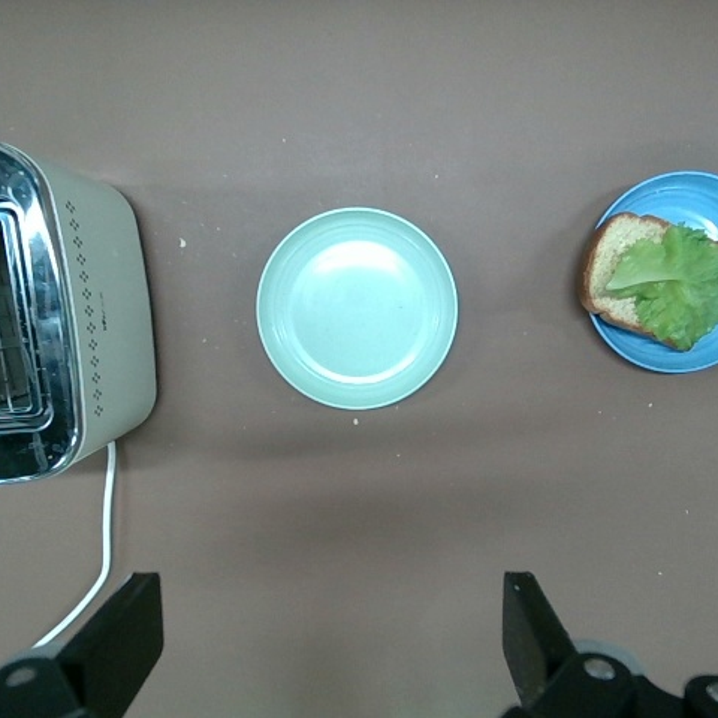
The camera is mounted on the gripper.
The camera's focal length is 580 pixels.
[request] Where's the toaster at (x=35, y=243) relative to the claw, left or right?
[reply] Left
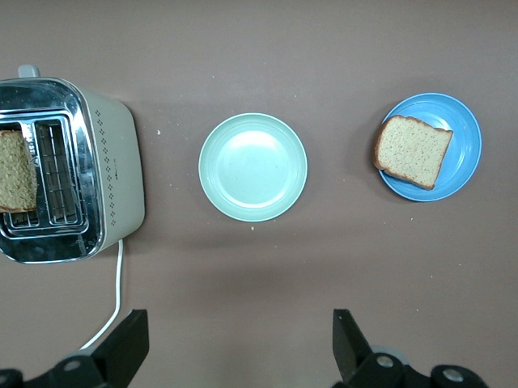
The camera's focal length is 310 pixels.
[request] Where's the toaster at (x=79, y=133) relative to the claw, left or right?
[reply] Left
